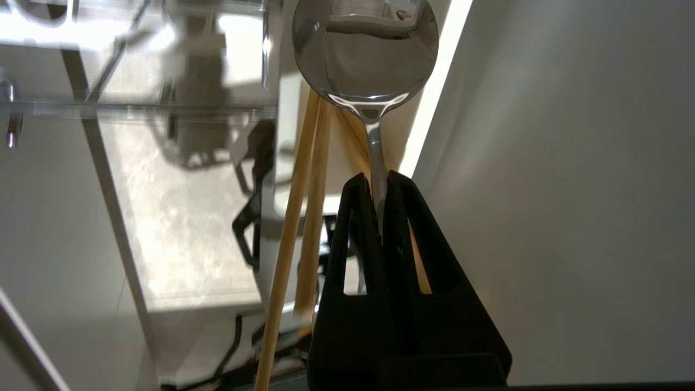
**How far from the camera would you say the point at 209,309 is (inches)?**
45.3 inches

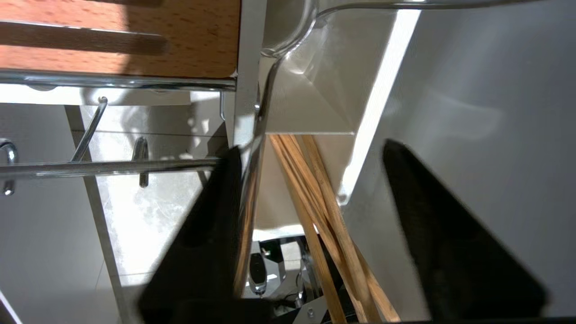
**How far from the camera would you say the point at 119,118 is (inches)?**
27.6 inches

